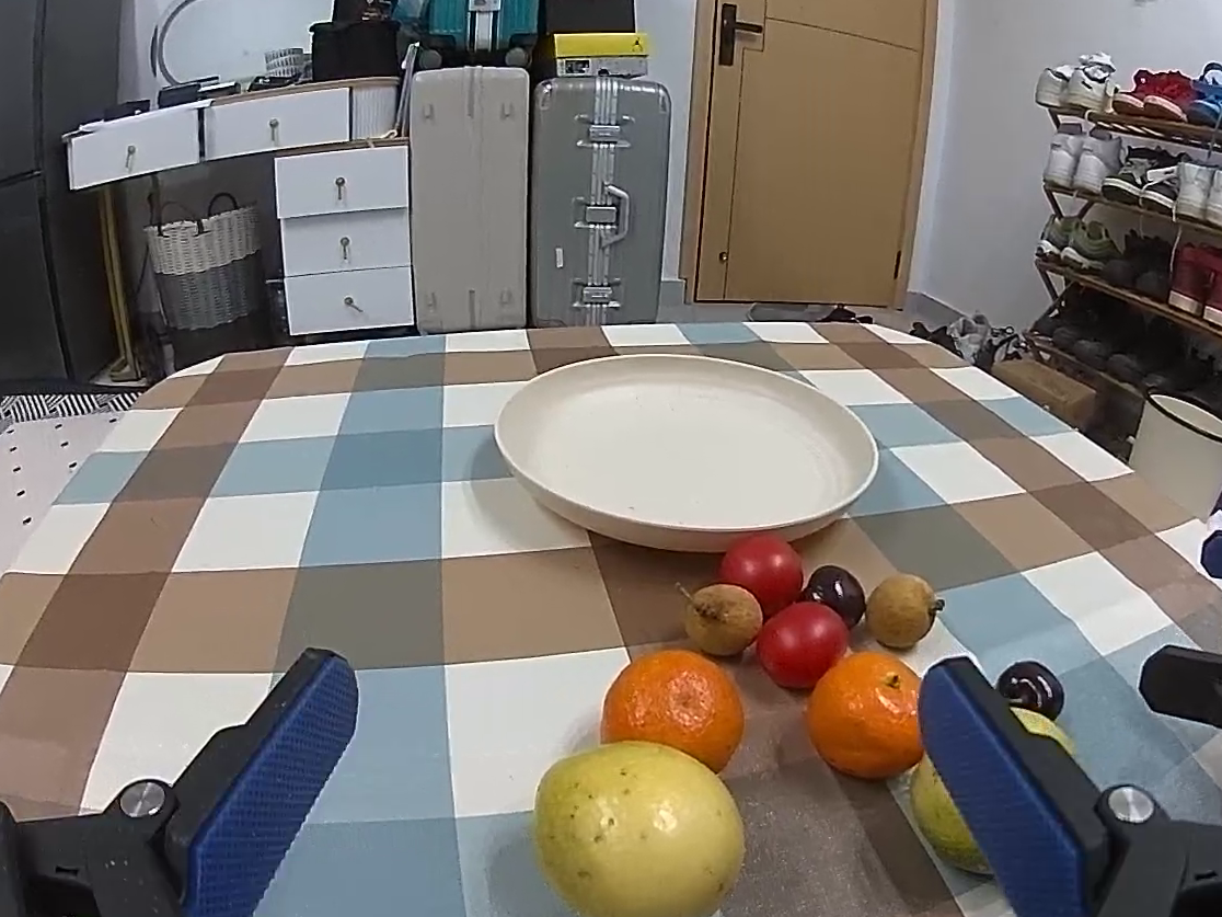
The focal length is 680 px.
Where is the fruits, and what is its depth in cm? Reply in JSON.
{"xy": [804, 645], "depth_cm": 21.5}
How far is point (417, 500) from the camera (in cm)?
32.1
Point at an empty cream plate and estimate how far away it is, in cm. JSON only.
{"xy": [686, 455], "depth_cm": 36.8}
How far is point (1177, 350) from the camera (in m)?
1.259
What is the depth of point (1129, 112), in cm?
110.6
